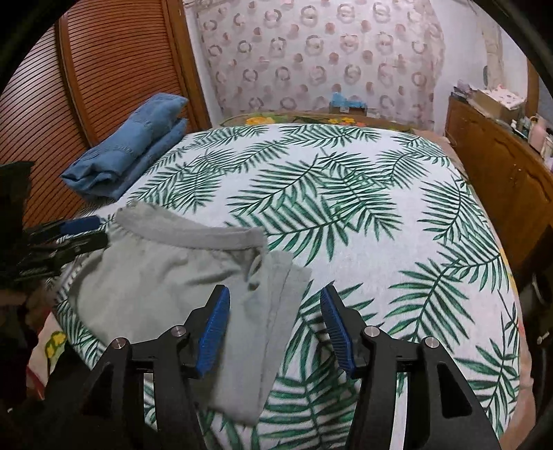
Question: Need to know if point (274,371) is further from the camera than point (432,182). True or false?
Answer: false

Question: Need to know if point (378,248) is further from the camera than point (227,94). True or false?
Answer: false

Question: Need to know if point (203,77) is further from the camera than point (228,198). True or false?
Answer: true

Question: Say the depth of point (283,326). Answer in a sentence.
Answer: In camera coordinates, point (283,326) has a depth of 13.9 cm.

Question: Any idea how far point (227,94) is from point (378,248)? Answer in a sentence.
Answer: Point (227,94) and point (378,248) are 237.0 cm apart.

